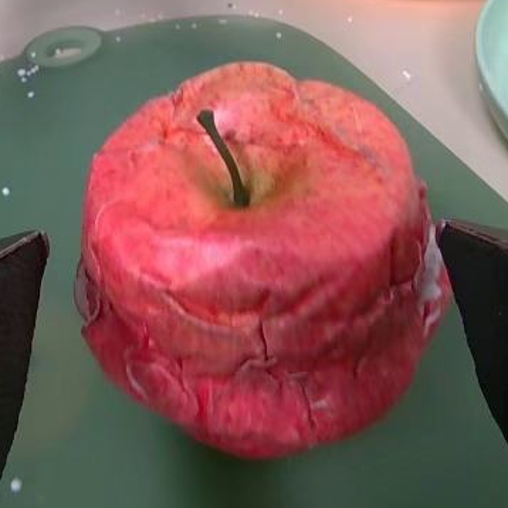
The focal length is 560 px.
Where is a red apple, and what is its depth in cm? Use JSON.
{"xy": [254, 251], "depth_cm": 8.7}
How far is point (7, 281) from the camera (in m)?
0.082
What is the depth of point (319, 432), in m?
0.098
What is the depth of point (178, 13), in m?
0.276
